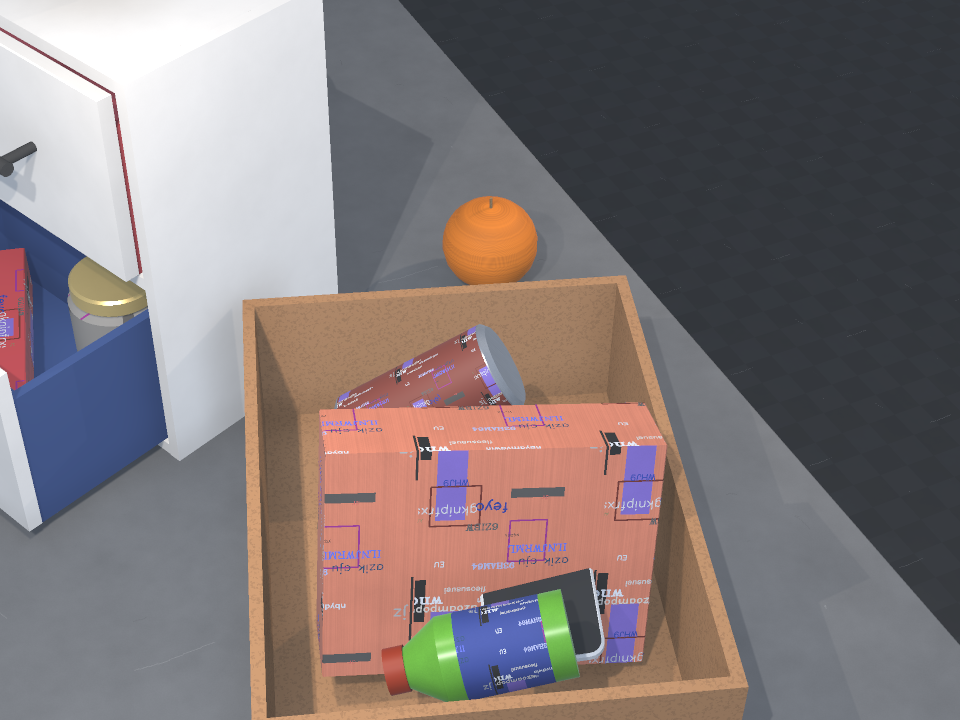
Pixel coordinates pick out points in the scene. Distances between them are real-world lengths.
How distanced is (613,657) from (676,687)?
5.39 inches

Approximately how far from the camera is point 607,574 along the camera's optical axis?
3.610 feet

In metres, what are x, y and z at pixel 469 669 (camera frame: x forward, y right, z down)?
(1.012, -0.006, 0.191)

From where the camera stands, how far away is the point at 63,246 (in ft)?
4.490

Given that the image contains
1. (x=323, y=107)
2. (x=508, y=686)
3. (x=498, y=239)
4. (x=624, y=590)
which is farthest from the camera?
(x=498, y=239)

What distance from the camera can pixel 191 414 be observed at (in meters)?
1.285

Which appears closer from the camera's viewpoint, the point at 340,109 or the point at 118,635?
the point at 118,635

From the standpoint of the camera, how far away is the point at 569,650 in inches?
39.76

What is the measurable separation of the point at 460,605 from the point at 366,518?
9.5 cm

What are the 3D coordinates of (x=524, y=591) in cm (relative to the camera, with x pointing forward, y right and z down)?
(109.0, 3.0, 15.4)

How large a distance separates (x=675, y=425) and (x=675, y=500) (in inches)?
8.63

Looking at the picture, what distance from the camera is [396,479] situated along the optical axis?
1.044m

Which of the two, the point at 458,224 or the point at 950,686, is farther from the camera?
the point at 458,224

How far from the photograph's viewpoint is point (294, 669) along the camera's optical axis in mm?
1147

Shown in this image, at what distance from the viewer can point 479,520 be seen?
3.499ft

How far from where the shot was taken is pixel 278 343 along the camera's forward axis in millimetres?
1285

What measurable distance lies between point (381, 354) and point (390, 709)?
0.389 meters
